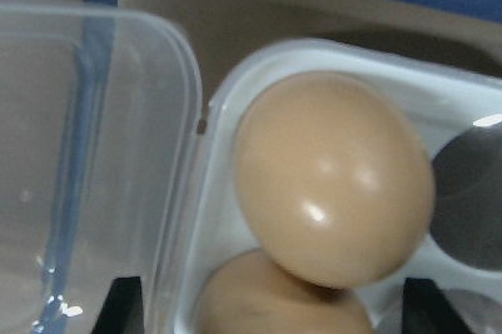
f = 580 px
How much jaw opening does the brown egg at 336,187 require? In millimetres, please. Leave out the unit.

40

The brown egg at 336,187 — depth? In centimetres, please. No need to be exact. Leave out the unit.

11

